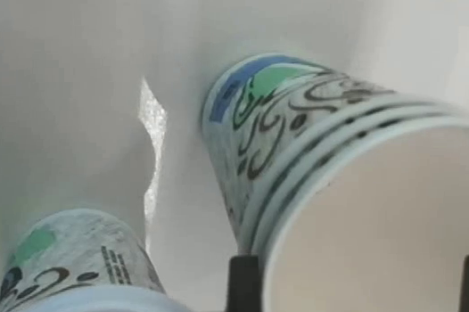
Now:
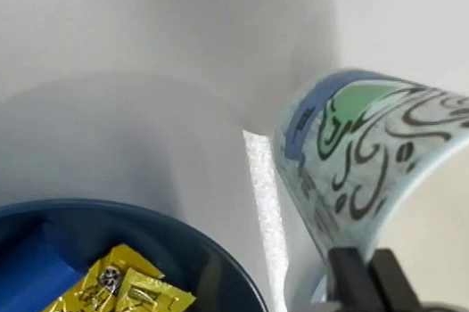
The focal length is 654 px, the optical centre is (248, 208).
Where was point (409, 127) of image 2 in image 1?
moved
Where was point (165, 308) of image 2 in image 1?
out of view
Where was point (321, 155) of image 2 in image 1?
moved
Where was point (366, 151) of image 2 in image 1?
moved
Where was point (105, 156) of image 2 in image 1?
out of view
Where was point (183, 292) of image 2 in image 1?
out of view
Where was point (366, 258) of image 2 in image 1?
on the gripper
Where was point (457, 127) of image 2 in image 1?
moved
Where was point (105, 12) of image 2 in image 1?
out of view
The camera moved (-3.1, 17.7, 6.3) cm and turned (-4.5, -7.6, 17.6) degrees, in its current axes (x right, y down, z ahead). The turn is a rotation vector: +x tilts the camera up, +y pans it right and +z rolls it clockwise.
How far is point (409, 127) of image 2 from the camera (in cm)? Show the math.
Match in image 1: it moved, so can't triangulate
Depth by eye ≈ 17.4 cm
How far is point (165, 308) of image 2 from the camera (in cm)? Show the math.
Match in image 1: out of view, so can't triangulate
Depth by eye ≈ 32.2 cm
